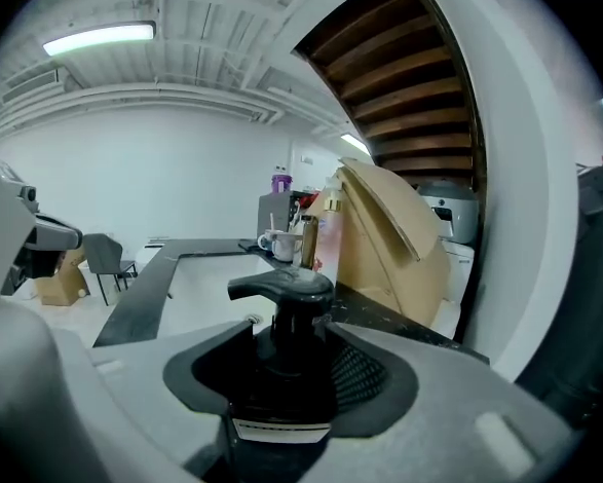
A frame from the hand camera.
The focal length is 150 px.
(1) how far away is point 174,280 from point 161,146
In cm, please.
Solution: 247 centimeters
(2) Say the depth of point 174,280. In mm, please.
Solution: 307 millimeters
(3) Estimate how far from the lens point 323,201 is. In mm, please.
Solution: 421 millimeters
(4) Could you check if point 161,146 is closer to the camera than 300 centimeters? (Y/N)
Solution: Y
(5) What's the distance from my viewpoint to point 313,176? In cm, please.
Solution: 291 centimeters
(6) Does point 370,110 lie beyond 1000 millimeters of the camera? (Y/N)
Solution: Y
